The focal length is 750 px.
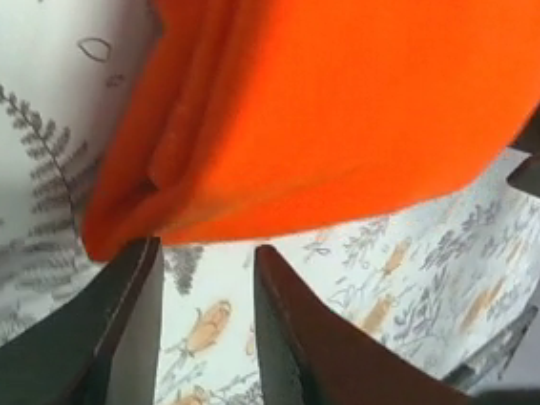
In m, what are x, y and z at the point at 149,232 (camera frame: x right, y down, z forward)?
(-0.023, 0.006, 0.144)

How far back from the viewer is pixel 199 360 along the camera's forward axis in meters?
0.229

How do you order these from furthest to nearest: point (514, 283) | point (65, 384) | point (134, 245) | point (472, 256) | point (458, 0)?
1. point (514, 283)
2. point (472, 256)
3. point (458, 0)
4. point (134, 245)
5. point (65, 384)

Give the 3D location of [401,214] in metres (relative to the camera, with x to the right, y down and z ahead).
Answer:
(0.054, 0.005, 0.317)

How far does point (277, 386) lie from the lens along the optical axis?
10.2cm

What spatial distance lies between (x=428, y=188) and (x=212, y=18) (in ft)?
0.336

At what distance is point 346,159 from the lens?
0.525 feet

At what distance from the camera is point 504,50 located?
0.188 metres

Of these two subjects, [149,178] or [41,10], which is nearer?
[41,10]

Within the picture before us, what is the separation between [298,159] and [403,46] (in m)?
0.033

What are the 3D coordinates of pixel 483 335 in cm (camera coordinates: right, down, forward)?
(17.8, 11.0, 64.8)

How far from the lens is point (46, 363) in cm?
8.4

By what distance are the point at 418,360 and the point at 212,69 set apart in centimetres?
39.6

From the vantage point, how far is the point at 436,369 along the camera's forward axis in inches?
21.81

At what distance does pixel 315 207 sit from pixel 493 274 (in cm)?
40.0

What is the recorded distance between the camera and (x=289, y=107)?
0.135m

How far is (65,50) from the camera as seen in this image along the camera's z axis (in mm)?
126

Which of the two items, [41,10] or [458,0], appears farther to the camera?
[458,0]

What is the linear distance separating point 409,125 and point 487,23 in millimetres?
30

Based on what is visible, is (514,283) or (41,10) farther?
(514,283)

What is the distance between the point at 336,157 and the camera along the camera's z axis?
0.156 m

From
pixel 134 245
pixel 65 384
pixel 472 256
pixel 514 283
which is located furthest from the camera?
pixel 514 283

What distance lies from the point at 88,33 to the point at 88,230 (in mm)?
42
